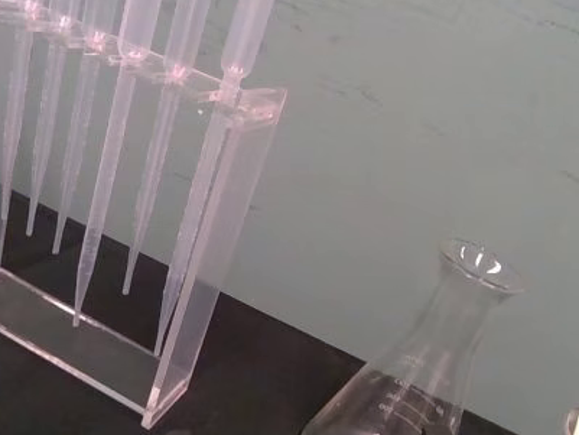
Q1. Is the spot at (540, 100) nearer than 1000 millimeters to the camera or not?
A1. Yep

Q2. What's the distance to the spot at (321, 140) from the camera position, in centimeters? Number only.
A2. 66.8

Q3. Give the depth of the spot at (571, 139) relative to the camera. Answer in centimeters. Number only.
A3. 58.8

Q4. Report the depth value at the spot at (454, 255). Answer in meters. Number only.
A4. 0.273

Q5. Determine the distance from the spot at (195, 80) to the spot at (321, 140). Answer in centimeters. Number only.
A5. 41.5

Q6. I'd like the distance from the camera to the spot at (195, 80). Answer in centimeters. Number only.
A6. 26.1

